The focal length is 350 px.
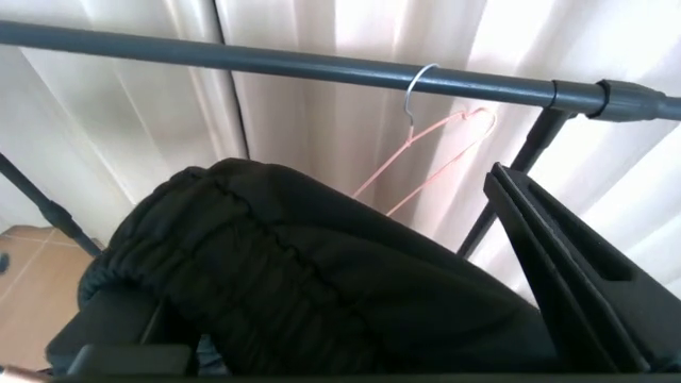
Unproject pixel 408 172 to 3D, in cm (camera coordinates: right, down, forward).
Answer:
(15.8, -4.4, 75.6)

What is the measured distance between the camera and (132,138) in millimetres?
718

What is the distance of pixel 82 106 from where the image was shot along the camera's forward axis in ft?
2.069

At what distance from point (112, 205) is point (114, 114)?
33.6 cm

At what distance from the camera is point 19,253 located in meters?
1.295

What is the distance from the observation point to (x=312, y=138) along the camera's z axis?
69.1 cm

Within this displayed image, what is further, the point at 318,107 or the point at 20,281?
the point at 20,281

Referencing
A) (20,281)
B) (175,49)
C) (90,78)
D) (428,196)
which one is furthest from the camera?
(20,281)

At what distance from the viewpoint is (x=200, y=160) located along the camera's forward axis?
754 millimetres

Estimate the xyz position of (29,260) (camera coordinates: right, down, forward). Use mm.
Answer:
(-1175, 257, 1284)

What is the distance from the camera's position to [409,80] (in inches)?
12.12

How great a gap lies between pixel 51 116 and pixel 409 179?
2.419 feet

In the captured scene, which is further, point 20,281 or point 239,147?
point 20,281

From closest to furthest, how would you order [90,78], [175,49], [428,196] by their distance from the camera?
[175,49] → [90,78] → [428,196]

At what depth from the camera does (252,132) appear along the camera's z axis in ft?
2.237

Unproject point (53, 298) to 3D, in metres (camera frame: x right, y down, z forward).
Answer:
(-1.014, 0.378, 1.204)

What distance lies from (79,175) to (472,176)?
90.1 cm

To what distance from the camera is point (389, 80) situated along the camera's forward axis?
313 millimetres

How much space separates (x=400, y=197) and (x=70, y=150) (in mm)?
743

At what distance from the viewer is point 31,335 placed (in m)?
1.125

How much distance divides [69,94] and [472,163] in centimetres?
77.2

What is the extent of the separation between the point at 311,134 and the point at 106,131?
0.419m

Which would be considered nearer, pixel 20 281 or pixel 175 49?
pixel 175 49
